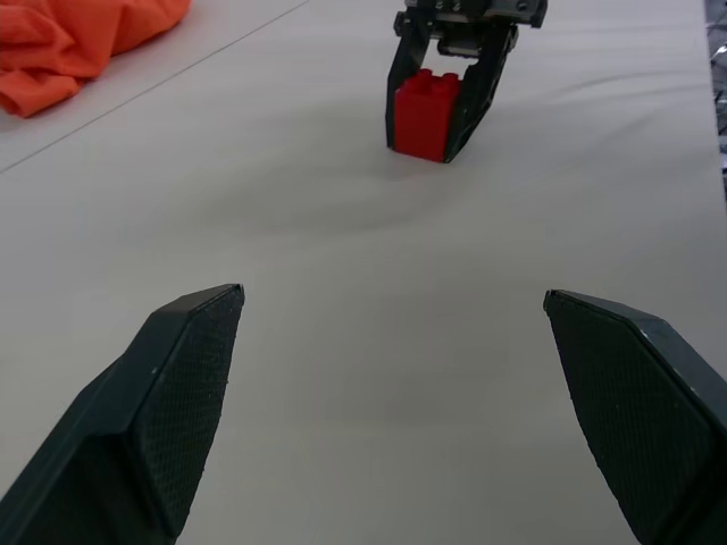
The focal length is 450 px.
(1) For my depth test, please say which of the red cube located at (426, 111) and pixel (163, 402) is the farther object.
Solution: The red cube located at (426, 111)
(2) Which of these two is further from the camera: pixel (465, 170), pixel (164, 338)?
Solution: Pixel (465, 170)
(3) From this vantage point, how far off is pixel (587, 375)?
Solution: Roughly 84 mm
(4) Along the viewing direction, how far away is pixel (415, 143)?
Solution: Roughly 268 mm
